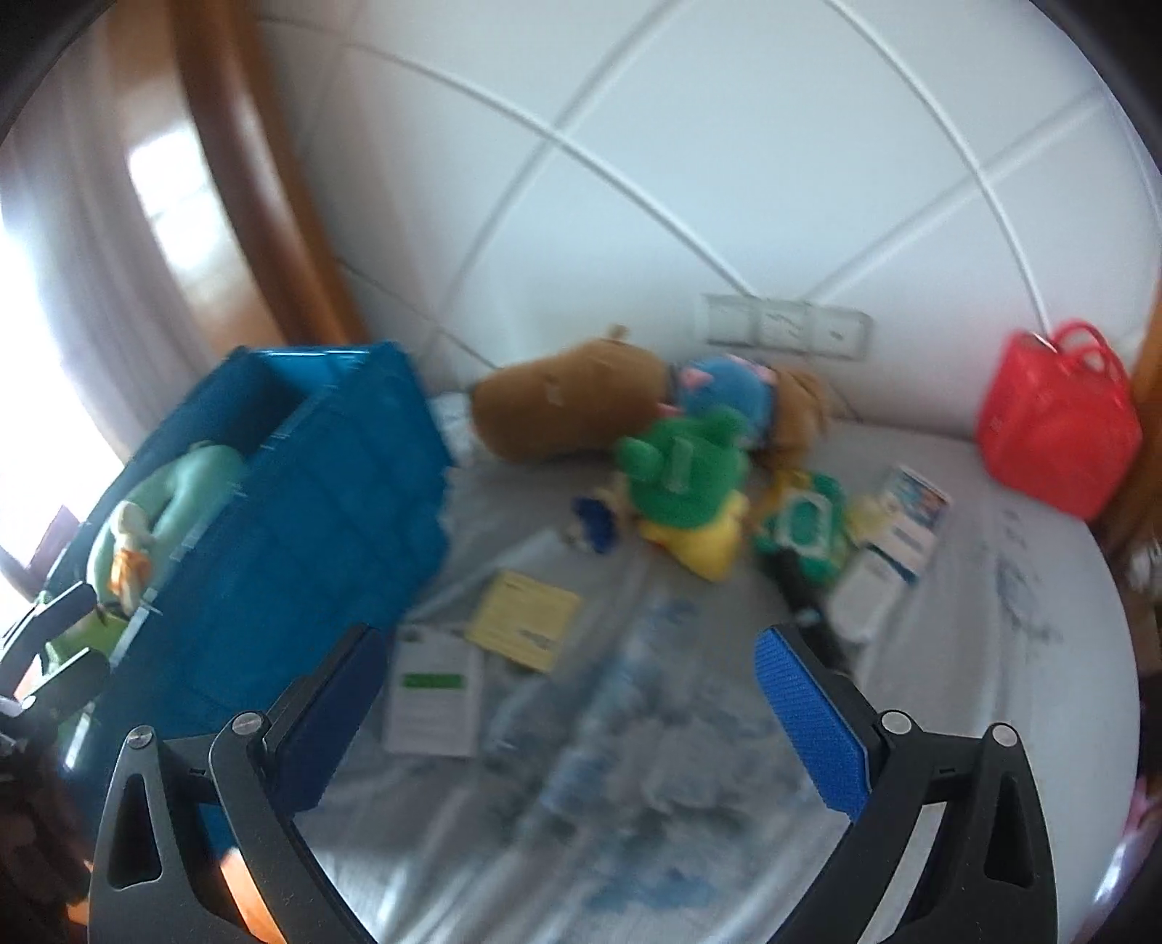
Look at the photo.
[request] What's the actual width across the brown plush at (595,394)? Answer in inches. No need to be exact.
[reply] roughly 5 inches
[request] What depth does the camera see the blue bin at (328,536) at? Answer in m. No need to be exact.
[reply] roughly 0.34 meters
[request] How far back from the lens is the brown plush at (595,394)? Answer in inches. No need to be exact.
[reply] roughly 22 inches
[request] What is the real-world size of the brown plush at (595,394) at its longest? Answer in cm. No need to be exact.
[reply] roughly 28 centimeters
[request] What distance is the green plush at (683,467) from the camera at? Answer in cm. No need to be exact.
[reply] roughly 42 centimeters
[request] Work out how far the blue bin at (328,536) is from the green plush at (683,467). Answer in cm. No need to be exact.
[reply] roughly 33 centimeters
